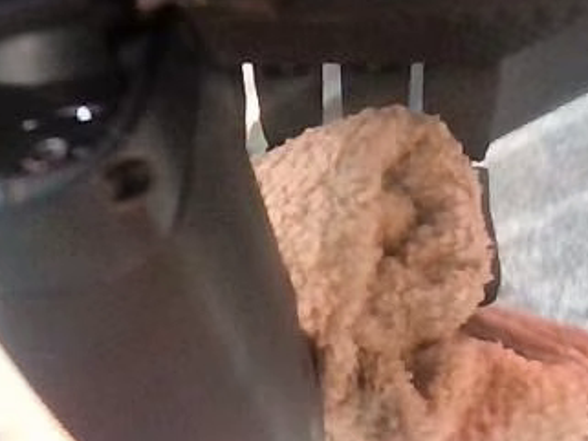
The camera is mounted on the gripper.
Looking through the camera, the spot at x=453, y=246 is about 78 mm away.
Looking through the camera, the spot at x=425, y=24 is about 65 mm away.
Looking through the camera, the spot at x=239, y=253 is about 63 mm away.
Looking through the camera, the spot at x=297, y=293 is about 77 mm away.
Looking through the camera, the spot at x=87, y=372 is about 64 mm away.
